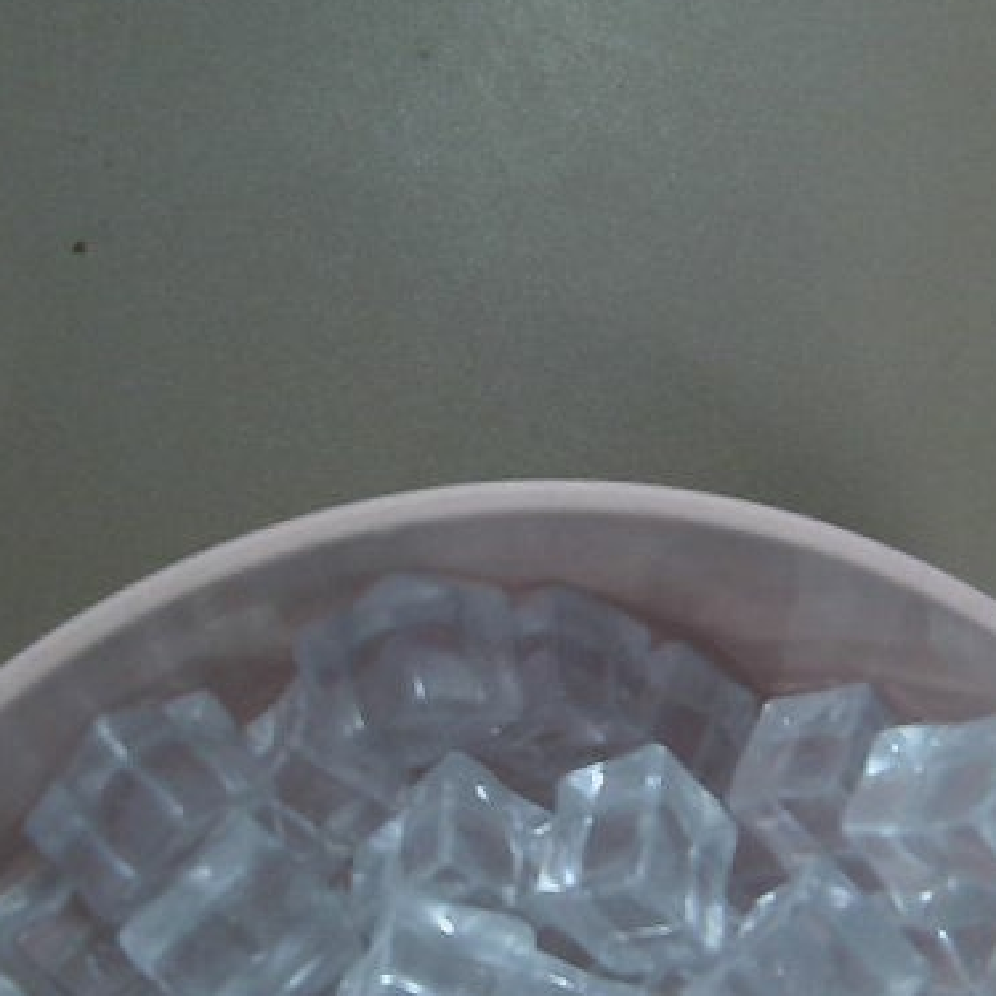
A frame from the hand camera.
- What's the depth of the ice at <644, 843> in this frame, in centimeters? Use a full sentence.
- In camera coordinates, the ice at <644, 843> has a depth of 18 cm.
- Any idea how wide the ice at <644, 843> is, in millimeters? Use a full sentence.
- From the image, the width of the ice at <644, 843> is estimated at 26 mm.
